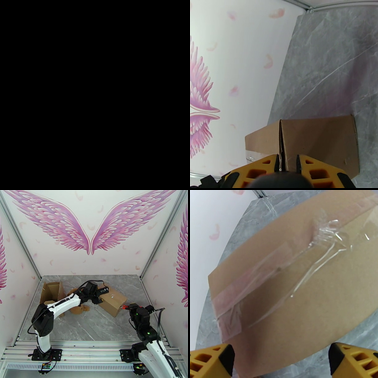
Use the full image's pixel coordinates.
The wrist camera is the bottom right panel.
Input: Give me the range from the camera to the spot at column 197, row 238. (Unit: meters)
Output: 0.348 meters
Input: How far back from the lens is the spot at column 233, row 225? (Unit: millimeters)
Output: 468 millimeters
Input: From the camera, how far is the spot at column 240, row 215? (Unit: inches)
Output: 19.1 inches
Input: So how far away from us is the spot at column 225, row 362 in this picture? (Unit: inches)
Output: 2.8 inches
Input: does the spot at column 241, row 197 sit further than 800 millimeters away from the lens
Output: No
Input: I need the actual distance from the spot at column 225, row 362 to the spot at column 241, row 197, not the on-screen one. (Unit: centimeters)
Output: 61.1 centimeters
